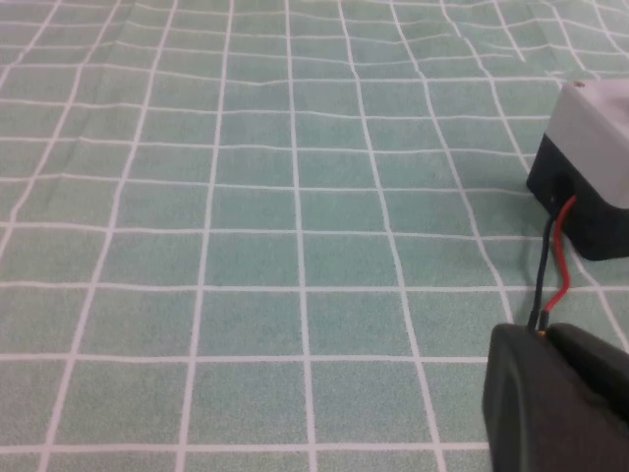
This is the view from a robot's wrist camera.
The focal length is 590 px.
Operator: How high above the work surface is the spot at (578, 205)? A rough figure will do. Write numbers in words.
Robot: Two centimetres
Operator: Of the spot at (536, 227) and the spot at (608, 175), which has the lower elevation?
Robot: The spot at (536, 227)
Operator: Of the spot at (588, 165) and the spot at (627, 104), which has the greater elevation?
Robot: The spot at (627, 104)
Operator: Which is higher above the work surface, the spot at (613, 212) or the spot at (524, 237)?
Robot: The spot at (613, 212)
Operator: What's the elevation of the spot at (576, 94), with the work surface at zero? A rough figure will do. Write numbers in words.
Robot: Six centimetres
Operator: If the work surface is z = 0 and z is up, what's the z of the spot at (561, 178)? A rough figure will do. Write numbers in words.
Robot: Two centimetres
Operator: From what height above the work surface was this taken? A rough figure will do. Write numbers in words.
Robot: Twenty-one centimetres
